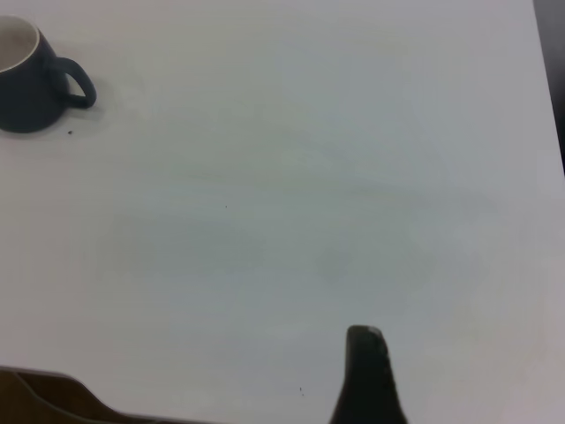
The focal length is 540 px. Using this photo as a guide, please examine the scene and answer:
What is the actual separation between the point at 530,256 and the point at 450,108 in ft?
0.604

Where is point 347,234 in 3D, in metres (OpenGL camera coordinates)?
(0.067, -0.017, -0.514)

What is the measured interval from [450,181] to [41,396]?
1.383 ft

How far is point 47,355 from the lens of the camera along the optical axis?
451 mm

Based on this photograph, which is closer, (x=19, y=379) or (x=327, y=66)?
(x=19, y=379)

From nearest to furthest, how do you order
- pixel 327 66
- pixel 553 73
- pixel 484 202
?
pixel 484 202 → pixel 327 66 → pixel 553 73

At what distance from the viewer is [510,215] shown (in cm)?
53.0

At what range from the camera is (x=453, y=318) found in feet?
1.568

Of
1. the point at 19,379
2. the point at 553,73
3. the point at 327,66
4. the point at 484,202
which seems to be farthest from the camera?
the point at 553,73

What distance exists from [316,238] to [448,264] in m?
0.125

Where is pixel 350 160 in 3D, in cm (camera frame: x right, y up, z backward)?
(7.6, 5.8, -55.6)

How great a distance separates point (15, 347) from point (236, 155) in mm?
266

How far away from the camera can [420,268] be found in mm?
500

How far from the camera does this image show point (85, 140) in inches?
21.90

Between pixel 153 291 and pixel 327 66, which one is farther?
pixel 327 66

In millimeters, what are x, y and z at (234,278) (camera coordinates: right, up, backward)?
(-39, -57, -489)

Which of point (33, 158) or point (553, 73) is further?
point (553, 73)

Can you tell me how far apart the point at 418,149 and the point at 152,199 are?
0.278m

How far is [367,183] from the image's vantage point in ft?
1.781

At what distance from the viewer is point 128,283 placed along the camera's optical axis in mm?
483

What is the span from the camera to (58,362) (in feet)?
1.471

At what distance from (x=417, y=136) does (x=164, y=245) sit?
28.6cm

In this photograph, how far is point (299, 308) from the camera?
0.477 meters
